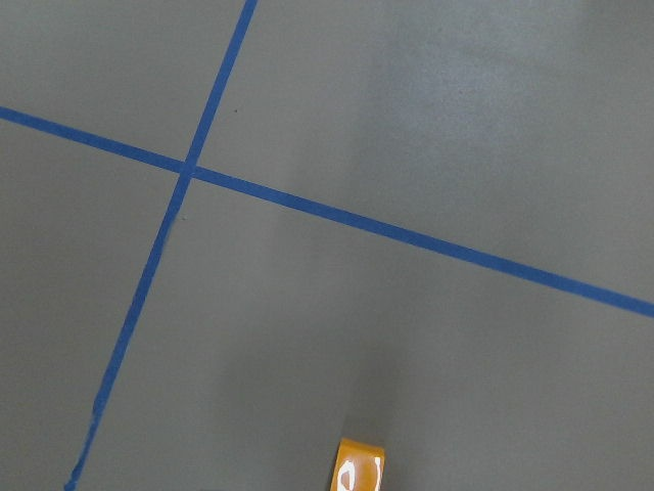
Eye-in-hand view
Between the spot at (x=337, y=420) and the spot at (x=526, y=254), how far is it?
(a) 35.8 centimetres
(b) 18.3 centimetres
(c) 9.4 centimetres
b
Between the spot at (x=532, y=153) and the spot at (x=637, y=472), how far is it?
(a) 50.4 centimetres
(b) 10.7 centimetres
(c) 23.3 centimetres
c
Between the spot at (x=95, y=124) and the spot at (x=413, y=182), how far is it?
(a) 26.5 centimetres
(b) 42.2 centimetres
a
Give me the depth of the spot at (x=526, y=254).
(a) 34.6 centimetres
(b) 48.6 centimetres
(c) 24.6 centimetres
a
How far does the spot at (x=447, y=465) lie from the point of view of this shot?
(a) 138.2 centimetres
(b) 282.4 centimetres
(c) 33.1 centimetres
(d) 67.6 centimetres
c
